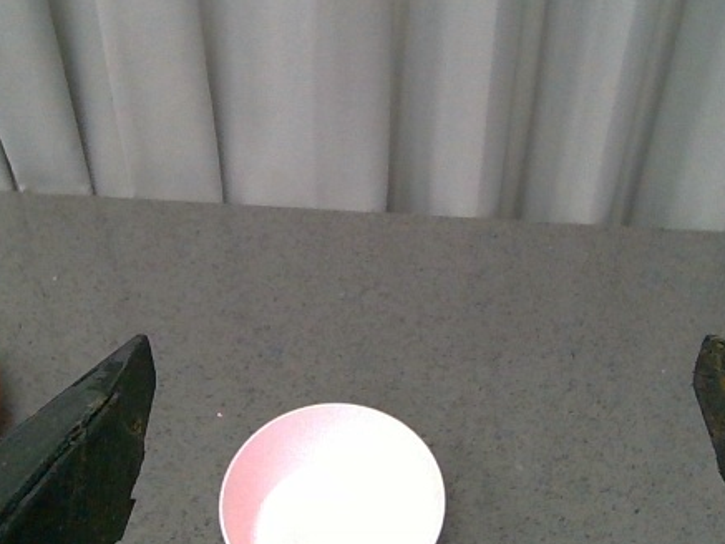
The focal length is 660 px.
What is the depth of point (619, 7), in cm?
57.9
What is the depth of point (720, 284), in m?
0.59
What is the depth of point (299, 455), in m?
0.42
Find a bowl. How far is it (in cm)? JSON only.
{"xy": [332, 493], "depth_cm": 41.2}
